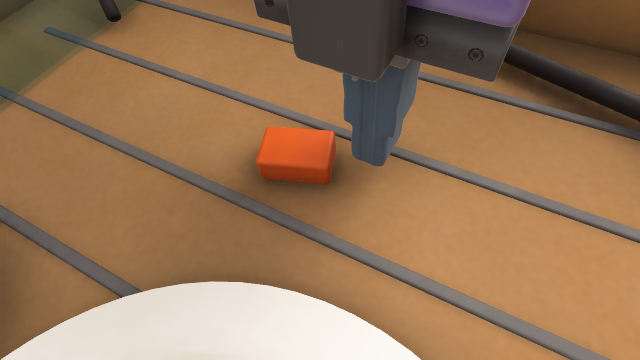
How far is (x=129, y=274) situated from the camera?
0.672 ft

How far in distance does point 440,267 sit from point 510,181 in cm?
7.3

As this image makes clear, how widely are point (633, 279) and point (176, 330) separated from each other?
0.224m

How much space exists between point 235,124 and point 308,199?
84 mm

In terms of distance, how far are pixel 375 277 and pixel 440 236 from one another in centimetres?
4.4

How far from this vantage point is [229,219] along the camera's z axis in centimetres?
22.0

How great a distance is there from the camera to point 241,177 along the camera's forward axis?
0.774ft

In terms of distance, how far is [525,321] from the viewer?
0.578 feet

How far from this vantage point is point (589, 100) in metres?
0.251

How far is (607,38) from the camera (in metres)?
0.273

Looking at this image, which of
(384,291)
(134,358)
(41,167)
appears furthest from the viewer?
(41,167)

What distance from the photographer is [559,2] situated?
27.0cm

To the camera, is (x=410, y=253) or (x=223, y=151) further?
(x=223, y=151)

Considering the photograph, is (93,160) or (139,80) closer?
(93,160)

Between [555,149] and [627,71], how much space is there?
0.100 metres

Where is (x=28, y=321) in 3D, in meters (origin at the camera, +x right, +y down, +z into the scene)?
(-0.155, 0.075, 0.194)

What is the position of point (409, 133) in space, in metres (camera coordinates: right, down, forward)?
(0.060, -0.031, 0.246)

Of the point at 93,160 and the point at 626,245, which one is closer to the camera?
the point at 626,245

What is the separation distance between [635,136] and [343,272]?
204mm

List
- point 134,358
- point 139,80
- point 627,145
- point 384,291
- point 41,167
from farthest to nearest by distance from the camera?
point 139,80 → point 41,167 → point 627,145 → point 384,291 → point 134,358

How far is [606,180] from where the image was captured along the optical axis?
0.216 m

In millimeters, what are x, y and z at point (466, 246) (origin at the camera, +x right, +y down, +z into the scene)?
(80, 36, 200)

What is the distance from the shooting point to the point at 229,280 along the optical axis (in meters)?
0.199
